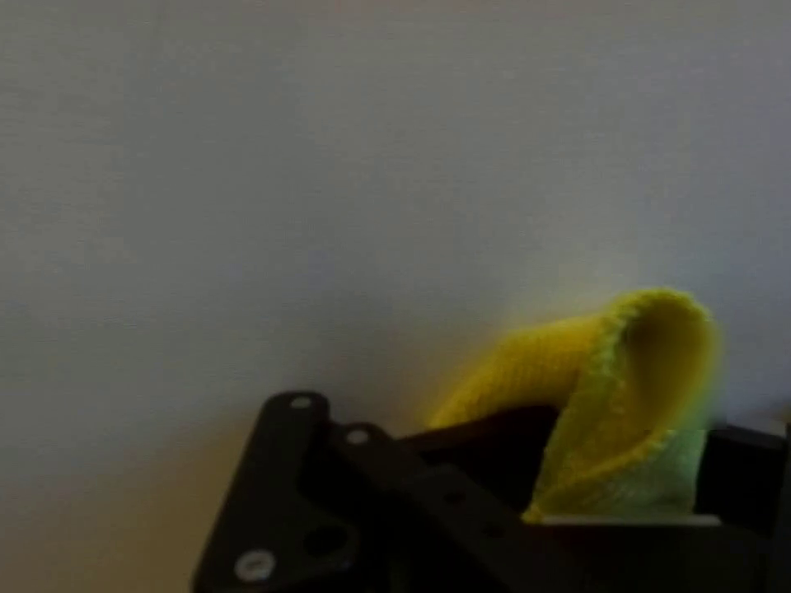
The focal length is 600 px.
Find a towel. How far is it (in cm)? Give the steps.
Pixel: (614, 365)
Endpoints: (440, 407), (709, 403)
Size in pixels = sqrt((709 - 440)^2 + (407 - 403)^2) = 269 px
Real size: about 5.8 cm
Depth = focal length * real size / size in pixels = 600 * 5.8 / 269 = 12.9 cm
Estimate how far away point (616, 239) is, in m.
0.126
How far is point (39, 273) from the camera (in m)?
0.128
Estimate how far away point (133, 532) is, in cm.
14.8
